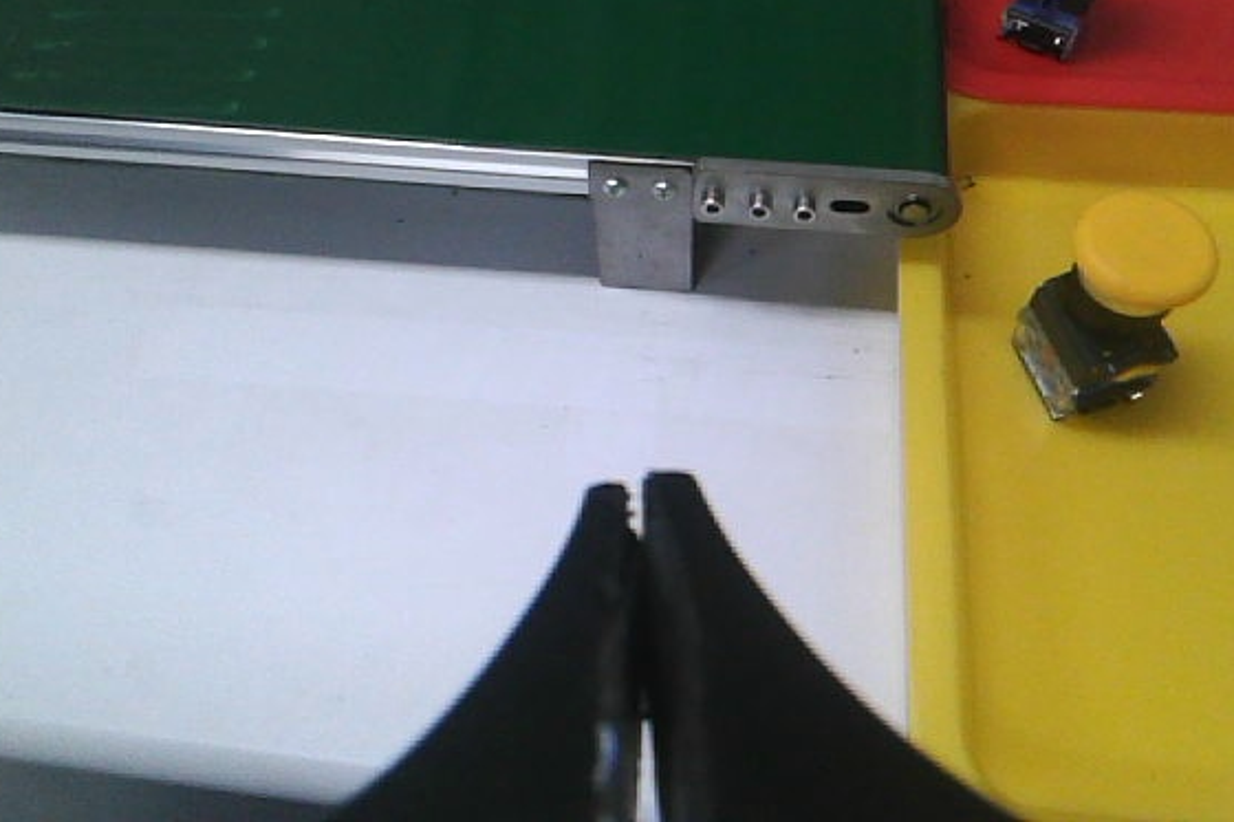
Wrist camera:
To slide the yellow button at pixel 1144,250 toward the centre of the photo, which side of it should you push on, left or right?
(1) left (2) right
Answer: (2)
With the camera held level facing south, which way from centre lies the red tray at pixel 1217,16, west or east?
(1) west (2) east
Answer: (1)
